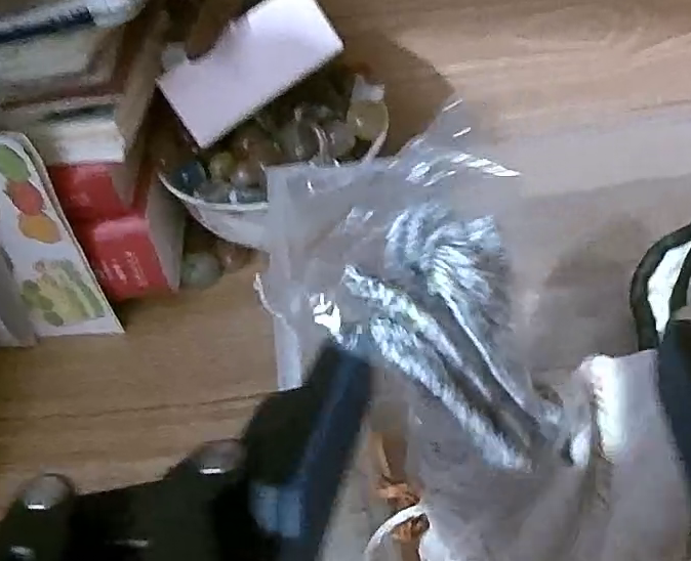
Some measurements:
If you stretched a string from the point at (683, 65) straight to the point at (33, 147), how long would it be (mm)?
370
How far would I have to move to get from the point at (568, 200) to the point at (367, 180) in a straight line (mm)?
83
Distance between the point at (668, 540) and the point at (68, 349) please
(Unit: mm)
257
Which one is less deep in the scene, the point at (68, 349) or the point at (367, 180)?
point at (367, 180)
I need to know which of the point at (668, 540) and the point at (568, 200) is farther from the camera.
point at (568, 200)
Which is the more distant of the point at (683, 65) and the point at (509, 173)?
point at (683, 65)
